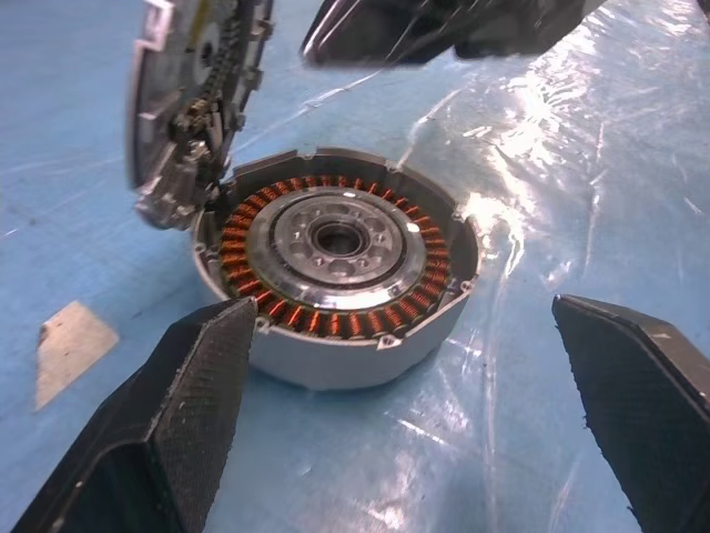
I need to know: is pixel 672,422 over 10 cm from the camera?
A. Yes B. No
B

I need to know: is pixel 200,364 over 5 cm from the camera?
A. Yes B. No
A

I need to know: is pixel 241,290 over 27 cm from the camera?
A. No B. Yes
A

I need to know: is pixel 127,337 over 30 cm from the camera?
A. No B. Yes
A

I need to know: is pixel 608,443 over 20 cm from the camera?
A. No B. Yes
A

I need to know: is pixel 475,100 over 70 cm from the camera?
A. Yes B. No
B

